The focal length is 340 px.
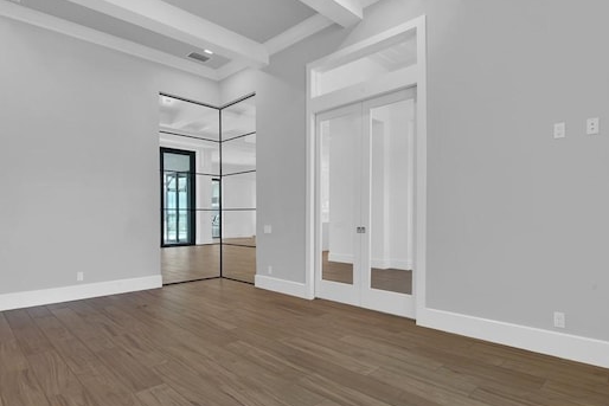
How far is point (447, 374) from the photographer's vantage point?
2.29 m

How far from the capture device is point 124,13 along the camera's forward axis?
3.80m

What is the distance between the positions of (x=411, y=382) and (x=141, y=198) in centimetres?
446

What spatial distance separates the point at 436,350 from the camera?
2705 mm

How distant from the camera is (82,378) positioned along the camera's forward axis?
224cm

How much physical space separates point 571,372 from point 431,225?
1523 millimetres

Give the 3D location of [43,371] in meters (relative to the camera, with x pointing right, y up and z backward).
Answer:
(-1.86, -1.20, -2.35)

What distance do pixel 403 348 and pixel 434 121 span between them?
213 centimetres

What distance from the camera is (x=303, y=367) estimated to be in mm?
2413

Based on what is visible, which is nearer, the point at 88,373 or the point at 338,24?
the point at 88,373

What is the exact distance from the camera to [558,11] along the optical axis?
2718mm

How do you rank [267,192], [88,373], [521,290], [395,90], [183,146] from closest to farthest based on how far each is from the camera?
[88,373] < [521,290] < [395,90] < [267,192] < [183,146]

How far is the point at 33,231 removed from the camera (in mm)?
4138

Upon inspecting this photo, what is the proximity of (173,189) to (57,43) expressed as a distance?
6.01m

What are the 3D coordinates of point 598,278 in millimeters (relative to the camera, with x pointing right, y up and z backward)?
(2150, -558, -2464)

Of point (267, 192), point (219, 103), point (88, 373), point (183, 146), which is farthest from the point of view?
point (183, 146)

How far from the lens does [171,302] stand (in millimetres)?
4244

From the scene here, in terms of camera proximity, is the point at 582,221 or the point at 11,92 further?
the point at 11,92

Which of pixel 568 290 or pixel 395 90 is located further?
pixel 395 90

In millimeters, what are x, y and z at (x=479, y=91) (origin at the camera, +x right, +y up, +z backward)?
(1556, 986, -3091)

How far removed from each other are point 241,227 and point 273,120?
803cm

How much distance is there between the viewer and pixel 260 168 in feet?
17.2

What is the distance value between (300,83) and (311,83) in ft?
0.68
